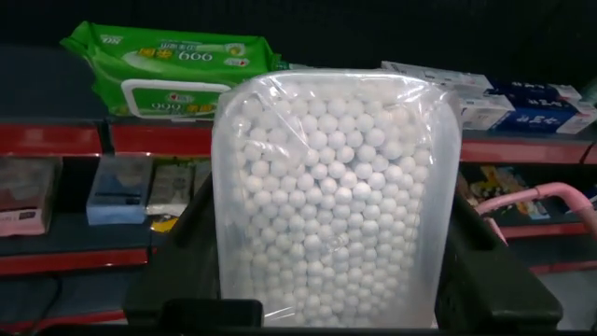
**what is distance of point (568, 288) to the camera
I need it in mm. Just the number.**
1378

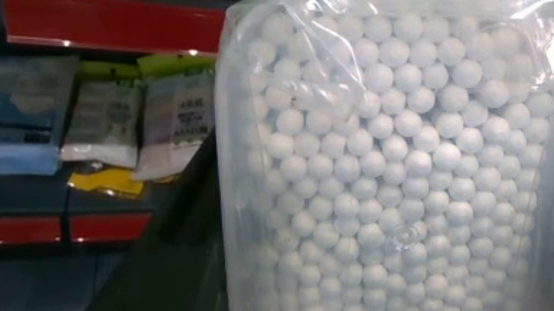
**what is distance of point (133, 226) to the camera
I need it in mm. Just the number.**
726

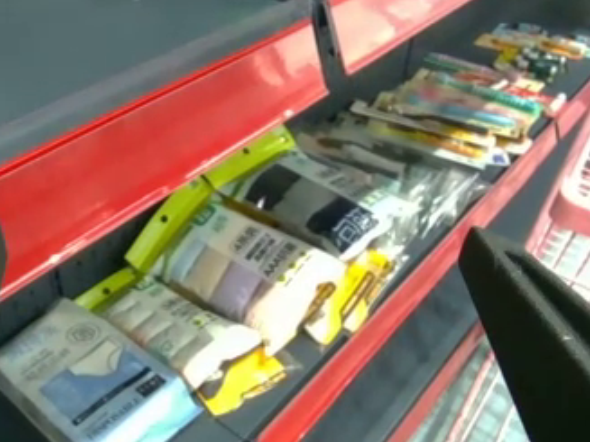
**what is distance of point (491, 161) to the camera
I need it in mm. Just the number.**
989

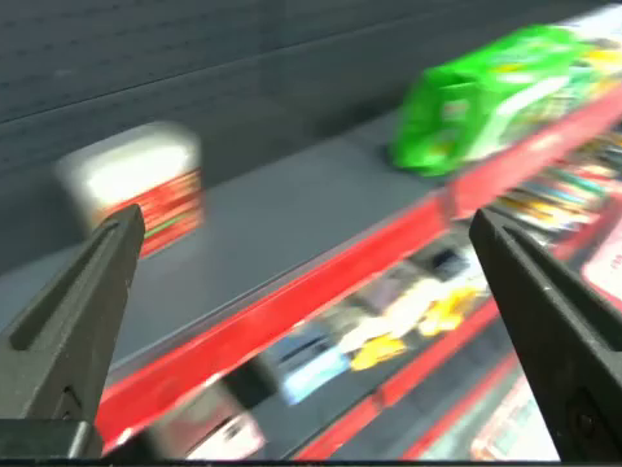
**what is distance of the tub seen at (136, 182) to the camera
I need it in mm. Just the number.**
308

